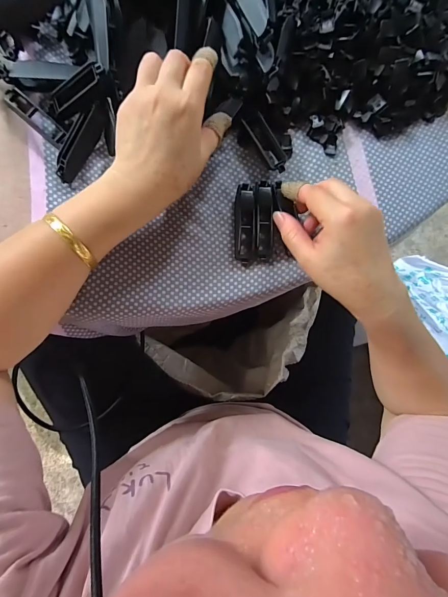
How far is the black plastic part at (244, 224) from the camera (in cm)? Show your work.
Edges: (244, 183), (244, 265)
Real size ≈ 7.7 cm
Apparent size = 265 − 183 = 82 px
Focal length ≈ 330 px
Distance from the camera = focal length × real size ÷ apparent size = 330 × 7.7 ÷ 82 = 31.0 cm
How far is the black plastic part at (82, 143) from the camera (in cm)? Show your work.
Edges: (104, 103), (60, 179)
Real size ≈ 8.0 cm
Apparent size = √((104 − 60)² + (179 − 103)²) = 88 px
Distance from the camera = focal length × real size ÷ apparent size = 330 × 8.0 ÷ 88 = 30.0 cm
